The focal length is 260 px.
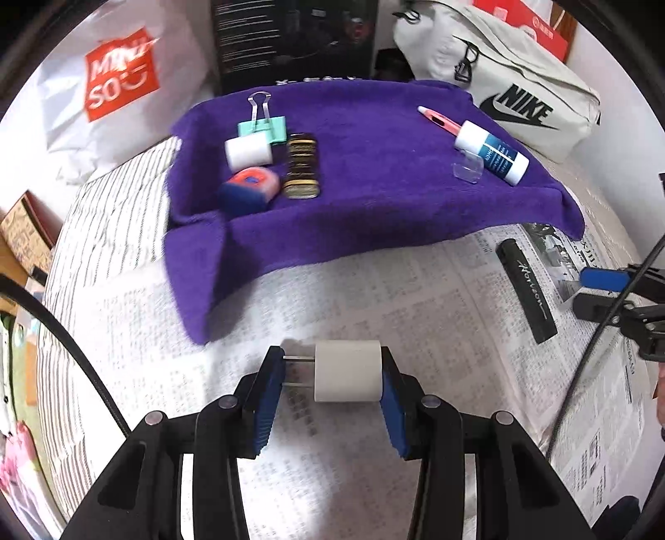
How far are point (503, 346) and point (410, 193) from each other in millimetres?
109

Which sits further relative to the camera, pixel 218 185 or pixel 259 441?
pixel 218 185

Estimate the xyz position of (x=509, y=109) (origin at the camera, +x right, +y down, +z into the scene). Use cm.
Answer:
(25.5, -25.2, 22.3)

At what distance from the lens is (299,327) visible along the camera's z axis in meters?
0.13

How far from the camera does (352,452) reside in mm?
103

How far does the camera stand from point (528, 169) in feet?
0.60

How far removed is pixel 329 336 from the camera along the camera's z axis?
131 millimetres

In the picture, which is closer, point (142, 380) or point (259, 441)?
point (259, 441)

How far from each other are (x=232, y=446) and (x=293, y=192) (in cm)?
15.0

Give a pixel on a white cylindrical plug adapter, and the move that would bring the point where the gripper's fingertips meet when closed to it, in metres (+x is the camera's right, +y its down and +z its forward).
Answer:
[347, 376], offset (0.008, 0.001, -0.031)

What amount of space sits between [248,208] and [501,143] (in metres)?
0.23

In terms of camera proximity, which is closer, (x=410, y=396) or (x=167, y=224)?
(x=410, y=396)

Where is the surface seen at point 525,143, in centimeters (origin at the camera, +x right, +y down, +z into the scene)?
(31.8, -23.2, 26.7)

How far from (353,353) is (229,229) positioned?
80mm

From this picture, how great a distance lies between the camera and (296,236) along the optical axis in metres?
0.13

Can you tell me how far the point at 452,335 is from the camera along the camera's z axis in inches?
5.22

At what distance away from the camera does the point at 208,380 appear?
0.381 ft

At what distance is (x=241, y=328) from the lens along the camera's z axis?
0.429 ft
